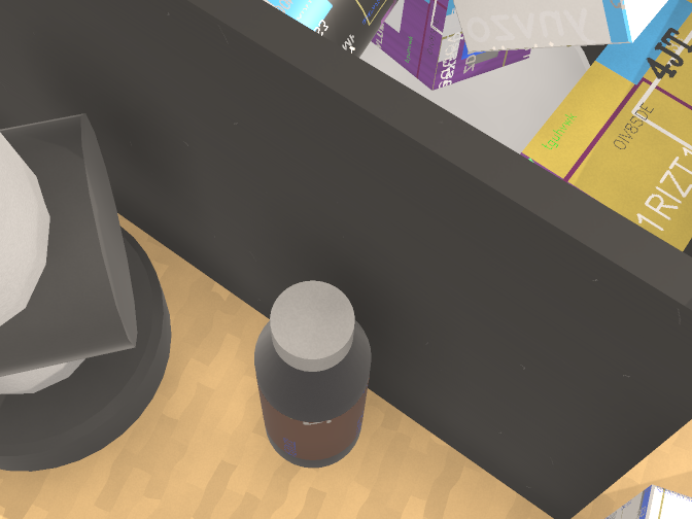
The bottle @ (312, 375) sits 0.354 m from the camera.
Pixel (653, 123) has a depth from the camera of 0.356 m.
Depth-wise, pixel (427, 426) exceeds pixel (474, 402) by 0.062 m.
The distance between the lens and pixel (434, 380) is 0.400 m.
